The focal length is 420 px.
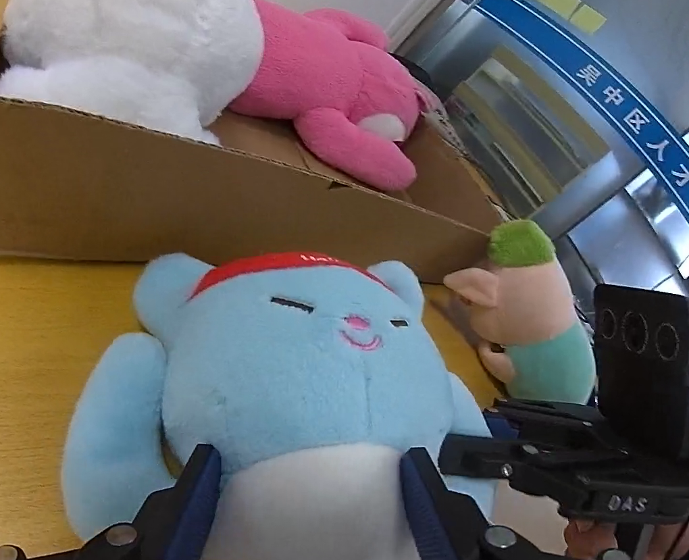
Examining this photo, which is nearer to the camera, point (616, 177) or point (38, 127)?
point (38, 127)

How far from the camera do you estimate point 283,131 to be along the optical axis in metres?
0.385

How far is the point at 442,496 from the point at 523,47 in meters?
1.084

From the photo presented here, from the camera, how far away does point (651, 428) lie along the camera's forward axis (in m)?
0.155

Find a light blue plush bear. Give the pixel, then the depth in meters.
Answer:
[307,390], 0.114 meters

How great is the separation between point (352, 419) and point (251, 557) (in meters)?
0.049

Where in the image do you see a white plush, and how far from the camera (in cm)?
(132, 26), 14.0 cm

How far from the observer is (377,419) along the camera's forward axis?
4.64 inches

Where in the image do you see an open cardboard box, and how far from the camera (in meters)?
(186, 202), 0.172 meters

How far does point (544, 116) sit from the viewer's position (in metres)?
0.832

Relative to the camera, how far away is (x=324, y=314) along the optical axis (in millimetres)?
132

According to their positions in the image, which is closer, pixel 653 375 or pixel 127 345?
pixel 127 345

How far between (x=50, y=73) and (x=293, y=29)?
0.255m

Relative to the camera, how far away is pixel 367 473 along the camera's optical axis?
10.6cm

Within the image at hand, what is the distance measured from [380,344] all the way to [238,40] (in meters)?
0.168

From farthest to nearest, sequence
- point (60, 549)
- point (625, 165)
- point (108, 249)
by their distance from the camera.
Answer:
1. point (625, 165)
2. point (108, 249)
3. point (60, 549)

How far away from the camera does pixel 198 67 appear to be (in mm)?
172

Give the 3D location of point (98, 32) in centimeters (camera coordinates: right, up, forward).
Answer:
(-10.2, 11.5, 13.4)

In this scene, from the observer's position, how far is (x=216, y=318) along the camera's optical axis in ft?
0.427

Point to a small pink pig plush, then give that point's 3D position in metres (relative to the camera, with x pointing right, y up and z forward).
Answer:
(530,310), at (0.151, -0.020, 0.313)

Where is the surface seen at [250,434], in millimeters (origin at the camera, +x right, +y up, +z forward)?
(-26, -43, 107)
